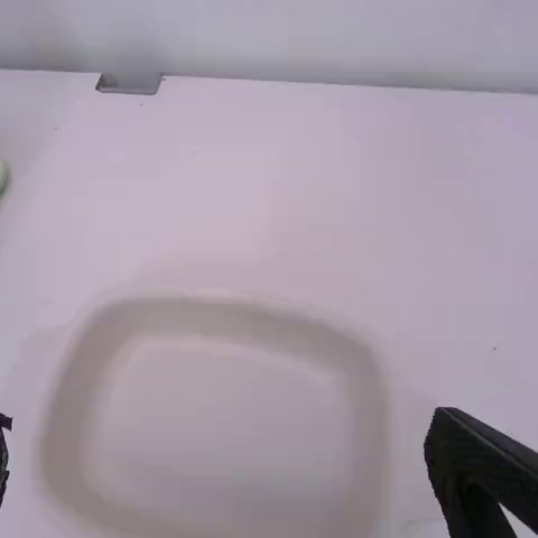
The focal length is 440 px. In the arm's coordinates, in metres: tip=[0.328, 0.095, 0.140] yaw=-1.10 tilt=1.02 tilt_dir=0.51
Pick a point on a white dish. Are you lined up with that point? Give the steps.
White dish: at (193, 308)
Spot straight below the gripper: (239, 504)
Offset right in the picture: about -0.026 m
Offset up in the picture: about 0.108 m
Picture right, in the arm's axes = (cos(yaw), sin(yaw)) = (cos(-1.10), sin(-1.10)) = (0.454, -0.891)
Picture up, in the arm's axes = (-sin(yaw), cos(yaw)) = (0.891, 0.454)
Move = offset right * picture right + offset up * picture up = -0.026 * (0.454, -0.891) + 0.108 * (0.891, 0.454) = (0.084, 0.072) m
Target = tip + move = (0.328, 0.095) + (0.084, 0.072) = (0.412, 0.167) m
Length of the move = sqrt(0.084^2 + 0.072^2) = 0.111 m
Lined up (within 0.02 m)? 0.111 >= 0.02, so no
